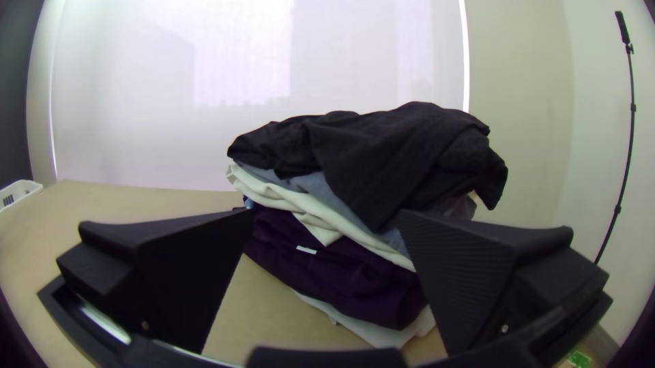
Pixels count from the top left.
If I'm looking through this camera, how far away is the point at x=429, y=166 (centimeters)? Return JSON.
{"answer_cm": 15.1}
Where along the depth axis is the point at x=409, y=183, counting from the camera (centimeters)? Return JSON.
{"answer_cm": 15.4}
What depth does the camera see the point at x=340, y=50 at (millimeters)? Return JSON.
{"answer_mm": 612}
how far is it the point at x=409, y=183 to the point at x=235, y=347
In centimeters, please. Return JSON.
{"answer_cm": 21.2}
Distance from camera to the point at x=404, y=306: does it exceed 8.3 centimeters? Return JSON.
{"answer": true}
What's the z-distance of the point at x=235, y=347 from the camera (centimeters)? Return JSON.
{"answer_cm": 15.0}
